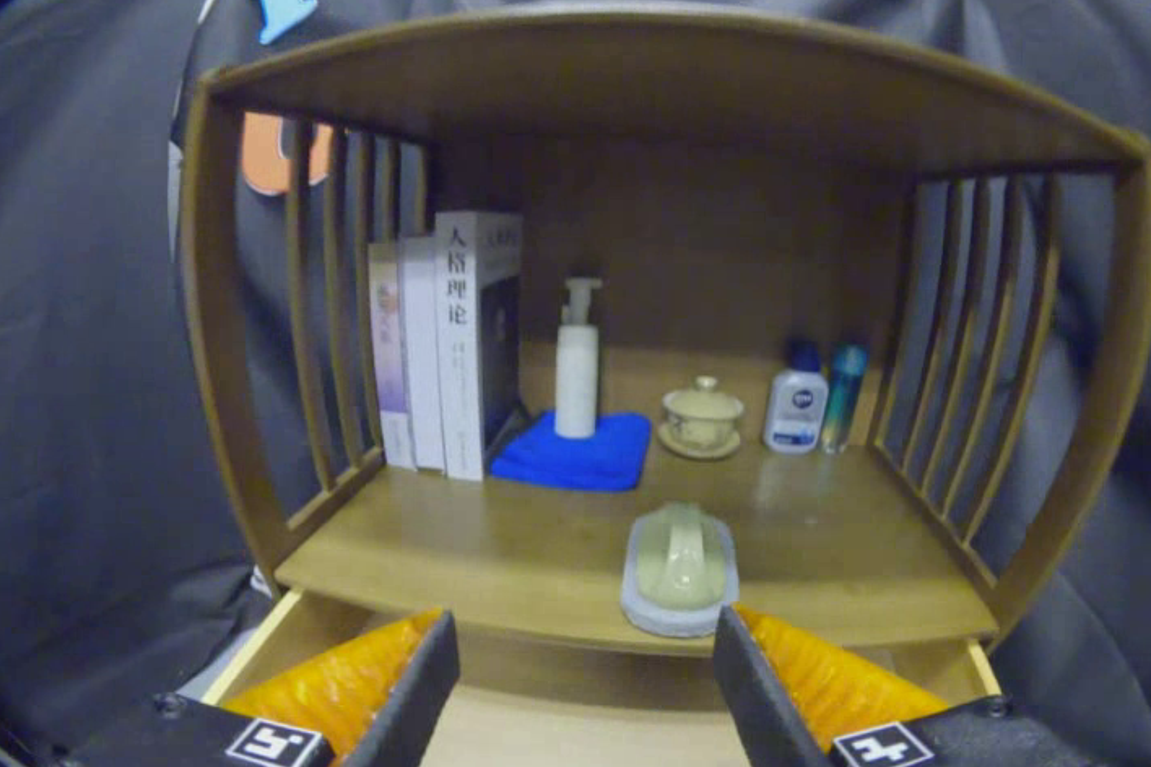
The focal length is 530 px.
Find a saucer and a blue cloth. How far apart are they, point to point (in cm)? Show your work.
Saucer: pixel (694, 452), depth ~ 52.4 cm
Blue cloth: pixel (587, 465), depth ~ 48.0 cm
Gap in the image plane ~ 10.8 cm
Depth gap = 52.4 - 48.0 = 4.4 cm
Distance = sqrt(gap in the image plane**2 + depth gap**2) = sqrt(10.8**2 + 4.4**2) = 11.7 cm
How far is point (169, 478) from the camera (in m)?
0.914
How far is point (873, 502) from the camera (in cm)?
44.8
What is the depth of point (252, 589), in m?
1.172
